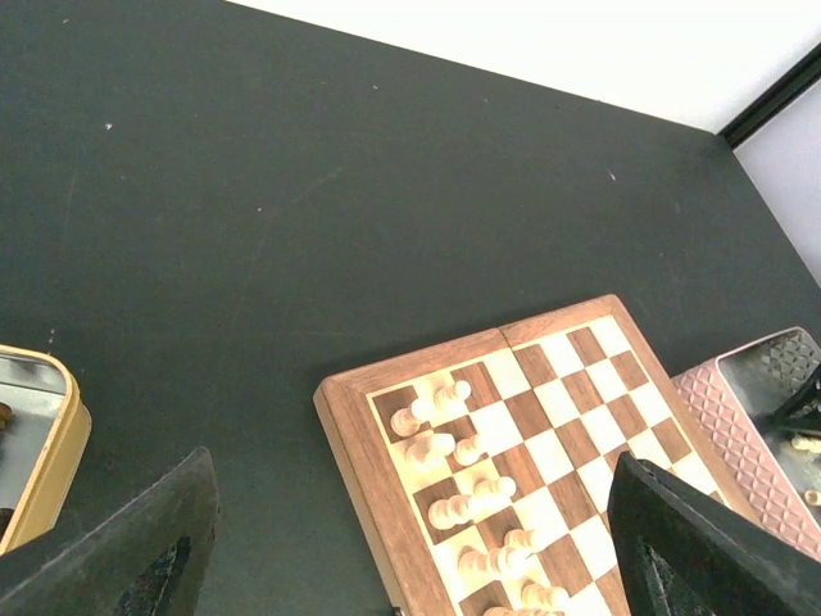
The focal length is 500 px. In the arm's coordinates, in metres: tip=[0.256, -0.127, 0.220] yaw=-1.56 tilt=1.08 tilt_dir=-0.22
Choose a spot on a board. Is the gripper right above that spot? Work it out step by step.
Board: pixel (571, 390)
Going straight down, the gripper lands at: (256, 583)
Offset right in the image ≈ 0.201 m
Offset up in the image ≈ 0.134 m
Image right, in the arm's axes = (cos(yaw), sin(yaw)) = (cos(-1.56), sin(-1.56)) = (0.011, -1.000)
Image up, in the arm's axes = (-sin(yaw), cos(yaw)) = (1.000, 0.011)
Move = offset right * image right + offset up * image up = 0.201 * (0.011, -1.000) + 0.134 * (1.000, 0.011) = (0.136, -0.200) m
Target = tip + move = (0.256, -0.127) + (0.136, -0.200) = (0.392, -0.327) m
Distance to move = sqrt(0.136^2 + (-0.200)^2) = 0.242 m
Lined up (within 0.02 m)? 0.242 >= 0.02, so no
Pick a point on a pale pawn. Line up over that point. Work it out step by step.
Pale pawn: pixel (431, 448)
Going straight down, the gripper lands at: (256, 583)
Offset right in the image ≈ 0.078 m
Offset up in the image ≈ 0.068 m
Image right, in the arm's axes = (cos(yaw), sin(yaw)) = (cos(-1.56), sin(-1.56)) = (0.011, -1.000)
Image up, in the arm's axes = (-sin(yaw), cos(yaw)) = (1.000, 0.011)
Move = offset right * image right + offset up * image up = 0.078 * (0.011, -1.000) + 0.068 * (1.000, 0.011) = (0.069, -0.077) m
Target = tip + move = (0.256, -0.127) + (0.069, -0.077) = (0.325, -0.204) m
Distance to move = sqrt(0.069^2 + (-0.077)^2) = 0.103 m
Lined up before moving (within 0.02 m)? 0.103 >= 0.02, so no
